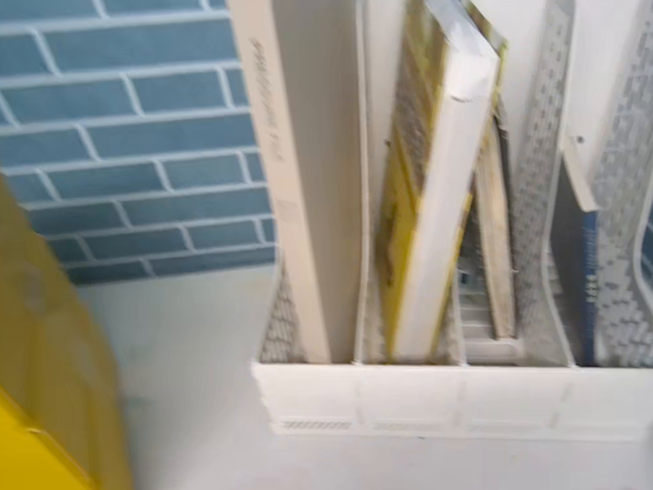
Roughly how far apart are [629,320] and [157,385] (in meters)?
0.454

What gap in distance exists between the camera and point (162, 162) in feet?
1.863

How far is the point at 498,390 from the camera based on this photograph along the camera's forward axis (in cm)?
32.4

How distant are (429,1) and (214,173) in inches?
13.25

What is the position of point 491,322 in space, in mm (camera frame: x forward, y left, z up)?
(412, -161, -71)

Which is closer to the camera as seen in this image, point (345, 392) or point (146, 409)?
point (345, 392)

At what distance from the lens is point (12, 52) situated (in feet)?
1.683

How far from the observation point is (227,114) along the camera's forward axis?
533mm

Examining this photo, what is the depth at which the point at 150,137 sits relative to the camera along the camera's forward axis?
21.73 inches

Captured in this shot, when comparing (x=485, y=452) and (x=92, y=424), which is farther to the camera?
(x=485, y=452)

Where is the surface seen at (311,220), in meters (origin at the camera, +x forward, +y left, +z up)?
(0.279, 0.008, 0.012)

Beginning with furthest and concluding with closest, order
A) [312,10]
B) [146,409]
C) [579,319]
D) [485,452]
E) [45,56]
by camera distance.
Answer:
[45,56] > [146,409] > [485,452] > [579,319] > [312,10]

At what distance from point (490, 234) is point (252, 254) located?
363 mm

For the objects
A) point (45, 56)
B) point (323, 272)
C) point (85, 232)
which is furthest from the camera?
point (85, 232)

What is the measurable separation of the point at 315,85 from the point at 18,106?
42.7 centimetres

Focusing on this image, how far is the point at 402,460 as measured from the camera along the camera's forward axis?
1.199 feet

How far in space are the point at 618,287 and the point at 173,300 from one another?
487mm

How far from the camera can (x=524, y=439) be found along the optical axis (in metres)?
0.360

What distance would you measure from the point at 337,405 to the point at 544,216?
8.94 inches

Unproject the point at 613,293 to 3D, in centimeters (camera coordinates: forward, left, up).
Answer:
(37.9, -26.1, -4.1)

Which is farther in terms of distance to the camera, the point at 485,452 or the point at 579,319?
the point at 485,452

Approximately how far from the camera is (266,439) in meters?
0.398

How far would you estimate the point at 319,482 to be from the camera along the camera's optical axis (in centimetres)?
36.0
